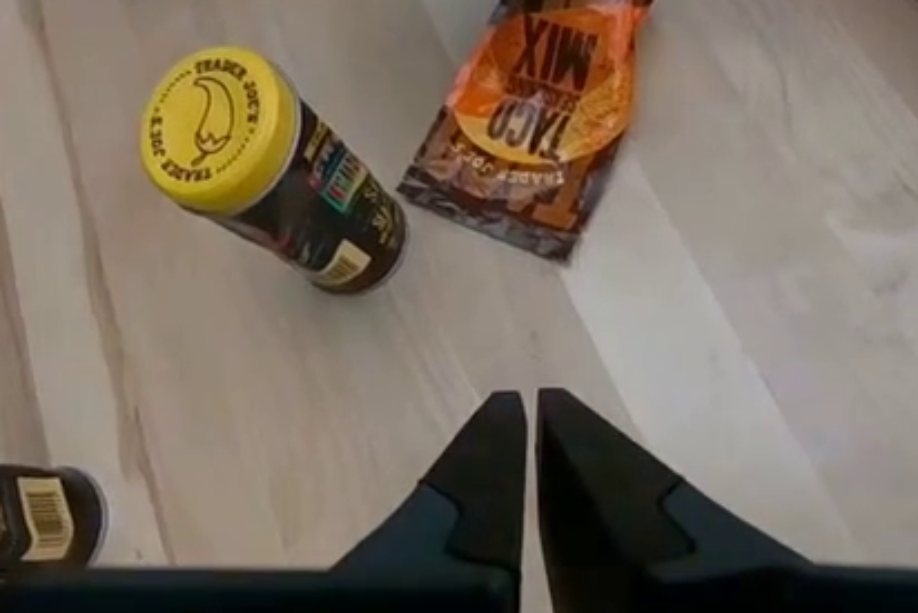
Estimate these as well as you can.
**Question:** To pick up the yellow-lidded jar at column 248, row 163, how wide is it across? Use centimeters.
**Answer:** Around 4.3 centimeters across.

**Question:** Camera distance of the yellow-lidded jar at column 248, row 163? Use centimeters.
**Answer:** Depth: 19.5 centimeters.

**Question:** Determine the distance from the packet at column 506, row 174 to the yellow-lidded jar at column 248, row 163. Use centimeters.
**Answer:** Around 12.3 centimeters, point to point.

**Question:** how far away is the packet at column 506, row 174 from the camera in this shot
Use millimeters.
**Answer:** Around 291 millimeters.

